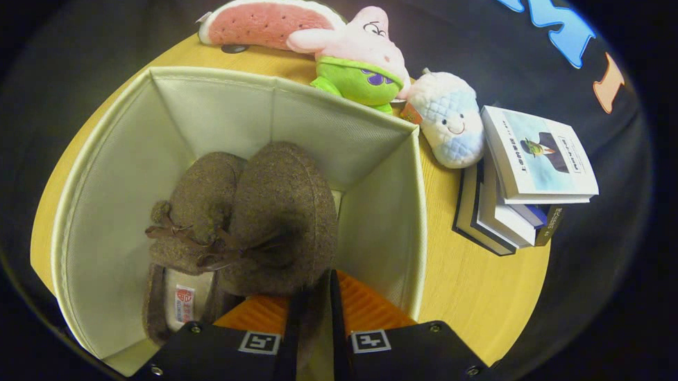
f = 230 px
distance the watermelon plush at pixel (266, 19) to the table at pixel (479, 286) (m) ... 0.637
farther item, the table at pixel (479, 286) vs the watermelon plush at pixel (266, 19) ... table
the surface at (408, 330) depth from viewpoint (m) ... 0.065
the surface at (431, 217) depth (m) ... 0.323
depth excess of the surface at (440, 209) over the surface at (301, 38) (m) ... 0.092
